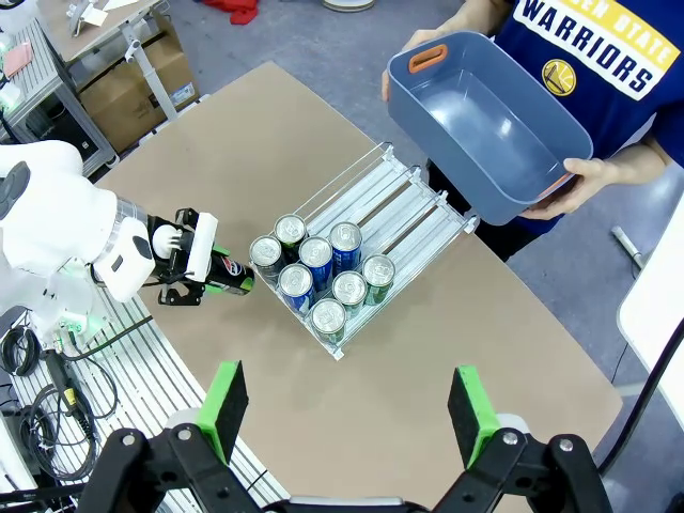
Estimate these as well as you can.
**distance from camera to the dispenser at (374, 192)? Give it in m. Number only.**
0.774

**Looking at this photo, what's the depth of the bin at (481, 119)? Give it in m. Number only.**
0.580

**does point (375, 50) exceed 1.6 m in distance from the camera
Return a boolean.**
True

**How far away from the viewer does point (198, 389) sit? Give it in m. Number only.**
0.780

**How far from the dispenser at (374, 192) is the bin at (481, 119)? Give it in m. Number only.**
0.272

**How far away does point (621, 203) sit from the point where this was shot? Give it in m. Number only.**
1.814

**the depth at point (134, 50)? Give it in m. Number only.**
1.305

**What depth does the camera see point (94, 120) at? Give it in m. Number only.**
1.555

